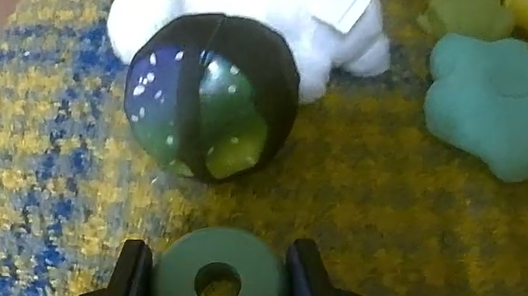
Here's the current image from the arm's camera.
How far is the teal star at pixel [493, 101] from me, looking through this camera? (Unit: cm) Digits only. 17.2
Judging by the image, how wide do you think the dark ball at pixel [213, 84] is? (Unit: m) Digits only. 0.060
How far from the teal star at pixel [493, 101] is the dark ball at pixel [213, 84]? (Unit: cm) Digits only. 11.7
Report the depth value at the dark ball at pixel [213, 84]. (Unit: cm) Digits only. 14.7
